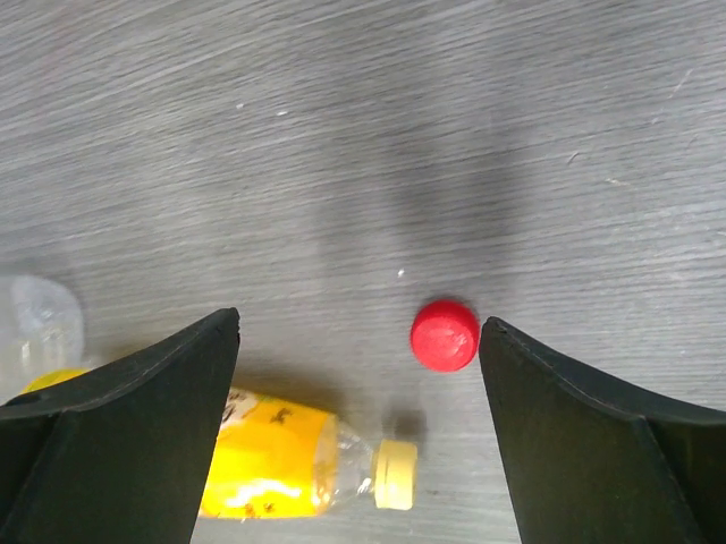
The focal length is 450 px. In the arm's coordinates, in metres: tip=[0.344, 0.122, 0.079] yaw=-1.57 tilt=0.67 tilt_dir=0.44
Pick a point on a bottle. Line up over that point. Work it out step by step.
Bottle: pixel (41, 317)
Spot straight below the gripper: (401, 274)
Offset right in the image: about -0.236 m
Offset up in the image: about -0.052 m
Image right, in the arm's axes = (cos(yaw), sin(yaw)) = (cos(-1.57), sin(-1.57)) = (0.001, -1.000)
Image up, in the arm's axes = (-sin(yaw), cos(yaw)) = (1.000, 0.001)
Move = offset right * image right + offset up * image up = -0.236 * (0.001, -1.000) + (-0.052) * (1.000, 0.001) = (-0.052, 0.236) m
Goal = tip + move = (0.344, 0.122) + (-0.052, 0.236) = (0.292, 0.358) m
Distance to move = sqrt((-0.052)^2 + 0.236^2) = 0.242 m
Lined up before moving (within 0.02 m)? 0.242 >= 0.02, so no
